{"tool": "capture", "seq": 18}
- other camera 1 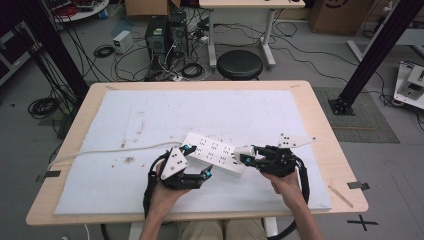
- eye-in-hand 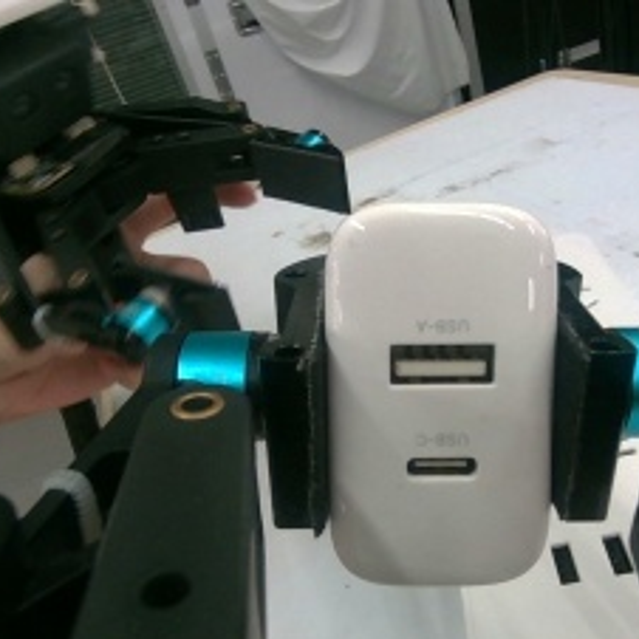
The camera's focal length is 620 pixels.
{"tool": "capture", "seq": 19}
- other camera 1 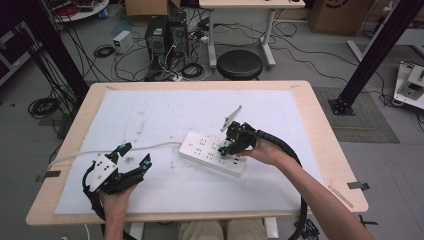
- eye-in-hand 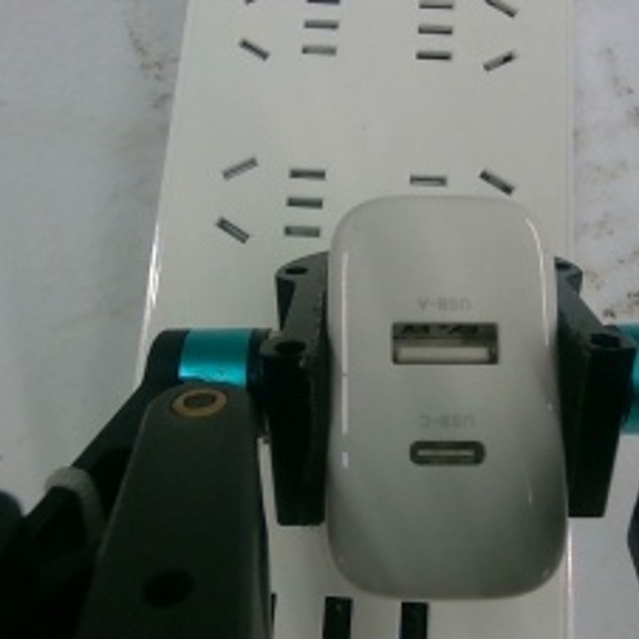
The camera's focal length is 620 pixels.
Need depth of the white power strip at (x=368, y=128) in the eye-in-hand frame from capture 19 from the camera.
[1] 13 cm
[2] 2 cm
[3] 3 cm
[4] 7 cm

1

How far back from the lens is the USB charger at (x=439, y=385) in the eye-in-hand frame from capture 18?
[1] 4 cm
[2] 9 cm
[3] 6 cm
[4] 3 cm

2

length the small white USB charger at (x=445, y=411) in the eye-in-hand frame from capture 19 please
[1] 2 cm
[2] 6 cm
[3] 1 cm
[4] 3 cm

2

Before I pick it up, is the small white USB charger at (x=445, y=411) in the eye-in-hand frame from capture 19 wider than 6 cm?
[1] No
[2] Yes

1

